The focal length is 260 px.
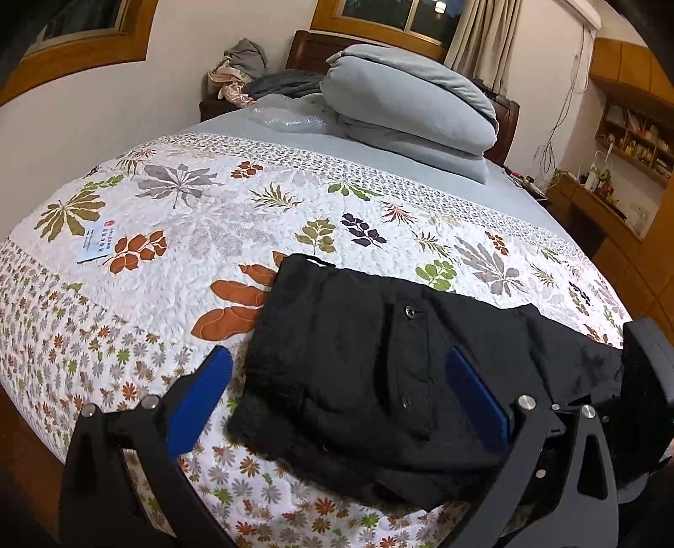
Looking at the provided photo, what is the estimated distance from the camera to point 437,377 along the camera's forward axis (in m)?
0.178

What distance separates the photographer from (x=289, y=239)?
326 mm

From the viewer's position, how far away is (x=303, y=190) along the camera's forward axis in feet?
1.506

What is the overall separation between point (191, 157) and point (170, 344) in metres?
0.494

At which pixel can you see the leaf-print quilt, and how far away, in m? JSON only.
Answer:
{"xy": [169, 211], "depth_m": 0.299}

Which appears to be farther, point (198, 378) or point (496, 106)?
point (496, 106)

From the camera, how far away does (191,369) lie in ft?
0.531

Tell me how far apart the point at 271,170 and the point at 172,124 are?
1585mm

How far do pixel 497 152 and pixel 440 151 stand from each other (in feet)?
4.627

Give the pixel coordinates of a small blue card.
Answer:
(95,245)

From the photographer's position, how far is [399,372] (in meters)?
0.172

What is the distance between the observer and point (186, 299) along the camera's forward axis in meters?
0.205

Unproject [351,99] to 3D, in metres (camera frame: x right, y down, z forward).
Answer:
(0.047, -0.678, 0.793)

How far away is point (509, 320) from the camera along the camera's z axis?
9.61 inches

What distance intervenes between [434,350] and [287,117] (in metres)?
0.938

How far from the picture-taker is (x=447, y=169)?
939 mm

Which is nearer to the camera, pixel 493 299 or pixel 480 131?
pixel 493 299

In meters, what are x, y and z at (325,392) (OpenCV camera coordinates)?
(-0.009, 0.070, 0.152)

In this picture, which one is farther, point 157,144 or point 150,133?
point 150,133
